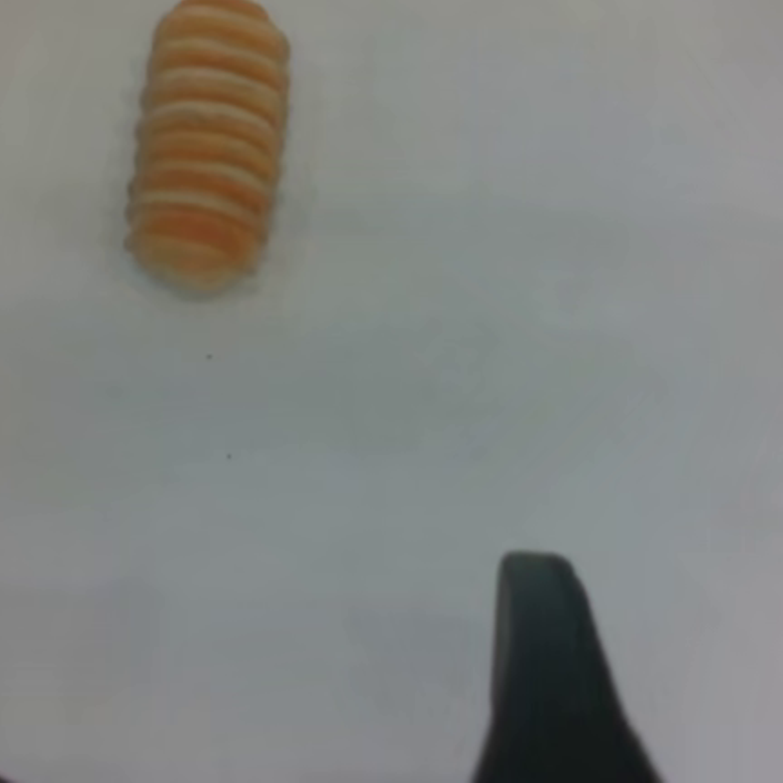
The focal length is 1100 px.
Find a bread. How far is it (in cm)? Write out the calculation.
Position in the image: (211, 129)
Endpoints: (139, 132), (279, 151)
Size in the image = √((279 − 139)² + (151 − 132)²) = 141 px
True size ≈ 6.0 cm
Depth = focal length × true size ÷ size in the image = 1100 × 6.0 ÷ 141 = 46.8 cm
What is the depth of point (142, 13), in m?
0.541
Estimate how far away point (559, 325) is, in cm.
47.3
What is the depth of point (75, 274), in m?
0.477
